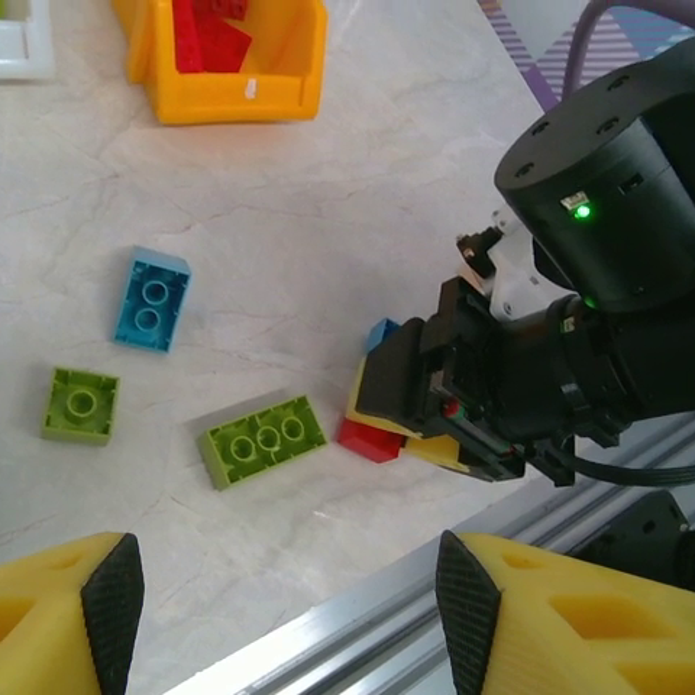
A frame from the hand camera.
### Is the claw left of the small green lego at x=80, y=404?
nope

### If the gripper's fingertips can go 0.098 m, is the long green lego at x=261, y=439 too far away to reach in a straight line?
yep

